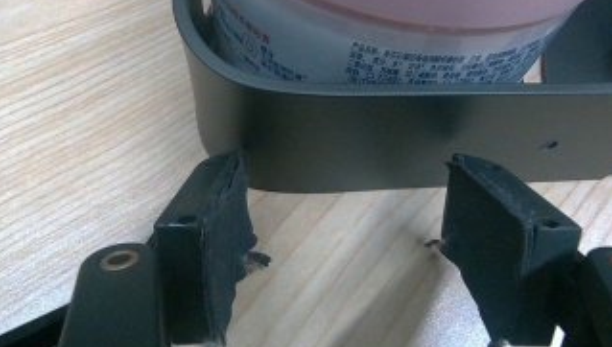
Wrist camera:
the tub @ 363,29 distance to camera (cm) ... 7.6
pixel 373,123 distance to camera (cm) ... 9.0
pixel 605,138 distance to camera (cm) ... 10.6
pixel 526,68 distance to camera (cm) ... 9.5
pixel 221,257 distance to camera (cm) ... 7.2
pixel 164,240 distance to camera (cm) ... 6.4
